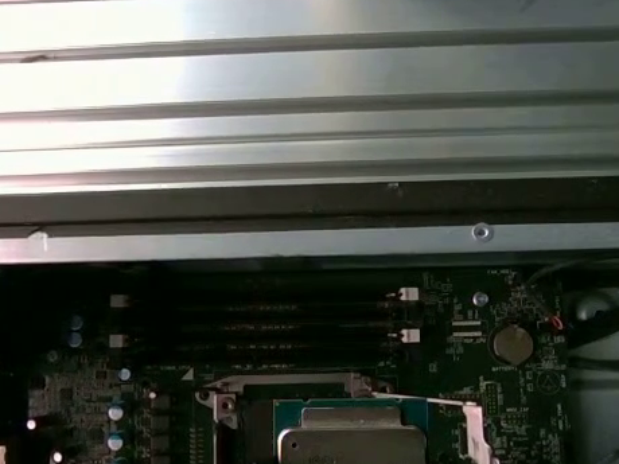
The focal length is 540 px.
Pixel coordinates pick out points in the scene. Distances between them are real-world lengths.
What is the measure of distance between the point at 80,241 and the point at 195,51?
22.5 centimetres

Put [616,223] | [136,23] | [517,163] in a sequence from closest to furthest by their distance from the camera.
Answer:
[616,223] → [517,163] → [136,23]

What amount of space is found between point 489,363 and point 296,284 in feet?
0.355

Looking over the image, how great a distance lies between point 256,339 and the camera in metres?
0.278

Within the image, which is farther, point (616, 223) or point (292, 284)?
point (292, 284)

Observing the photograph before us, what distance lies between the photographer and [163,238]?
0.450 feet

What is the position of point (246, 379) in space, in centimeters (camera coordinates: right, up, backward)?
(-3.3, -7.7, -27.5)

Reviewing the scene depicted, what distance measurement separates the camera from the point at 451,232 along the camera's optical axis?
5.31 inches

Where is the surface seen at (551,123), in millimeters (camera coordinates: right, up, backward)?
(142, 64, -316)

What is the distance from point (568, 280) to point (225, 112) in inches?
8.66

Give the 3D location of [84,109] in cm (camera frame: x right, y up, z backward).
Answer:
(-13.9, 7.6, -33.2)

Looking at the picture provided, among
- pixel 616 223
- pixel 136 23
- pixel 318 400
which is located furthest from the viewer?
pixel 136 23

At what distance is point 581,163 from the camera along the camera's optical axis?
12.27 inches

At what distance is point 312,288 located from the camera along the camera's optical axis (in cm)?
28.2

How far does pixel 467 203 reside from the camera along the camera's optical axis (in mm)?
135

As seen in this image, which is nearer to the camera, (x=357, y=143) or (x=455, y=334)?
(x=455, y=334)

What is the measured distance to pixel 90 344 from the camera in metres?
0.282

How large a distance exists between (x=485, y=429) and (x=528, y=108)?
0.609 ft

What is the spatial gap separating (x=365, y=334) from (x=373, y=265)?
36 mm

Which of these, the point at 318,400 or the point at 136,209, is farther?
the point at 318,400

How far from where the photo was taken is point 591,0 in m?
0.326

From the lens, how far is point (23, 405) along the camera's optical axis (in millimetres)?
279

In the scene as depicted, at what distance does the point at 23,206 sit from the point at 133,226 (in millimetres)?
30
